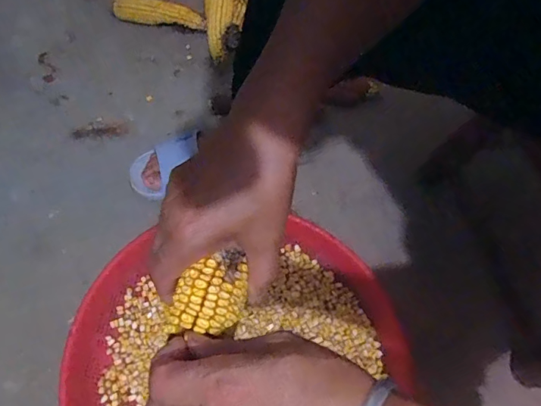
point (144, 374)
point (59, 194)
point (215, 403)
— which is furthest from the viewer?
point (59, 194)

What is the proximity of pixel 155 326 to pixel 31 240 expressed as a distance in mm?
254

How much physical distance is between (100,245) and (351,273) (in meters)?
0.411

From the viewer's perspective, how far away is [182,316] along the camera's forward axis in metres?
0.286

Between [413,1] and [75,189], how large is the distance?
0.618 m

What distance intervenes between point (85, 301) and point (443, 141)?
2.043ft

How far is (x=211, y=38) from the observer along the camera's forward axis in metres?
0.867

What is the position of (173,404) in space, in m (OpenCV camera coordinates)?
(-0.054, 0.109, 0.238)

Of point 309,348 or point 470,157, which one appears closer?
point 309,348

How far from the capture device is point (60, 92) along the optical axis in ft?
2.601

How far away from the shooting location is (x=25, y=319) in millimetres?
647

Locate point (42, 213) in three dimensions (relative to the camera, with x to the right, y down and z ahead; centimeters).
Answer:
(-38.6, 1.8, 70.6)

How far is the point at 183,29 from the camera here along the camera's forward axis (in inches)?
35.20

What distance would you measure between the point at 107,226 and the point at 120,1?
47.5 cm

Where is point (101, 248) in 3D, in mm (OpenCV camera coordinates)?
(-280, 76, 703)

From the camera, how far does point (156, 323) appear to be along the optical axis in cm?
65.0

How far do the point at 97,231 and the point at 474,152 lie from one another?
25.59 inches

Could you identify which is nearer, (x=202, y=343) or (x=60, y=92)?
(x=202, y=343)

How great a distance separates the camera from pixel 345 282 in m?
0.721

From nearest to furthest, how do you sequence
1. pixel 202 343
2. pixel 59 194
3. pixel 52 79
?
pixel 202 343
pixel 59 194
pixel 52 79

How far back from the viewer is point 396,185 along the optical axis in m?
0.792

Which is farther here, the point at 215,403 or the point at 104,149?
the point at 104,149

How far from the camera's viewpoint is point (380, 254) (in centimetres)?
77.1
